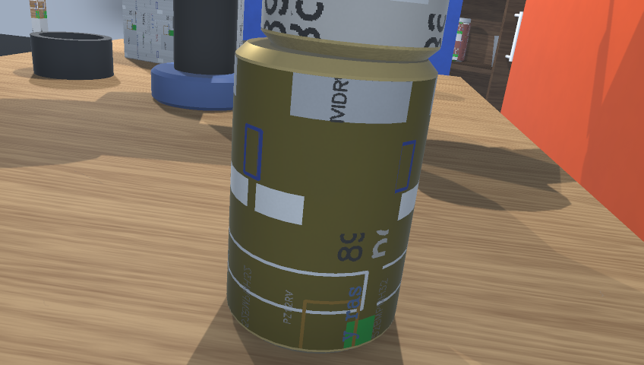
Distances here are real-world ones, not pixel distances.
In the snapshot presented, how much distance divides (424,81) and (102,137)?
332 millimetres

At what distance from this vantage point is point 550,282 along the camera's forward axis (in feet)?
0.85

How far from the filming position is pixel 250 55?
0.16 metres

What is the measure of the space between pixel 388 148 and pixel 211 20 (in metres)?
0.42

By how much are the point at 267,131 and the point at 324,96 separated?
0.076ft

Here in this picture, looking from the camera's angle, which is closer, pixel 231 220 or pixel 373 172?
pixel 373 172

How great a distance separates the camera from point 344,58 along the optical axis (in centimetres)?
15.3

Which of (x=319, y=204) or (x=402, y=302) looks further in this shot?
(x=402, y=302)

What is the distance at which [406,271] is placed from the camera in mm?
255

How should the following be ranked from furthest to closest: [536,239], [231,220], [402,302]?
1. [536,239]
2. [402,302]
3. [231,220]

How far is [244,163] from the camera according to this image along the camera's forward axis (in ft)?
0.57

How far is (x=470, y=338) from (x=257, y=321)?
3.55 inches

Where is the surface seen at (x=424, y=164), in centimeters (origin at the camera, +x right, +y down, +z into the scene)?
(8.9, -1.5, 42.9)

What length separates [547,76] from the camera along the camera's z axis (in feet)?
2.63

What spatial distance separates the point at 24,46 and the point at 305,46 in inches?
220.56

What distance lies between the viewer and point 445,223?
1.038 ft

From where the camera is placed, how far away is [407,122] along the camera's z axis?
0.16 m

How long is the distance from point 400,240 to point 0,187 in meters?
0.25

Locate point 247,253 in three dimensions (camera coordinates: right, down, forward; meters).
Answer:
(-0.027, 0.026, 0.182)

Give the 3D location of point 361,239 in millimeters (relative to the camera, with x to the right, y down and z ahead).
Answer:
(14, 20, 170)

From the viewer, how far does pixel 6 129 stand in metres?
0.41

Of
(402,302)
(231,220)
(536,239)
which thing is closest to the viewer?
(231,220)

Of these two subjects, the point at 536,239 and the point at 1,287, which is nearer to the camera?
the point at 1,287
